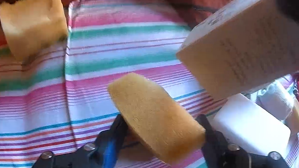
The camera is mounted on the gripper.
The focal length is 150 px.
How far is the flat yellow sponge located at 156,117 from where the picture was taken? approx. 8.8 centimeters
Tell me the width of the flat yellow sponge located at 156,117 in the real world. approx. 3.2 centimeters
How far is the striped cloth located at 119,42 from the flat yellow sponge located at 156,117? approx. 11.2 centimeters
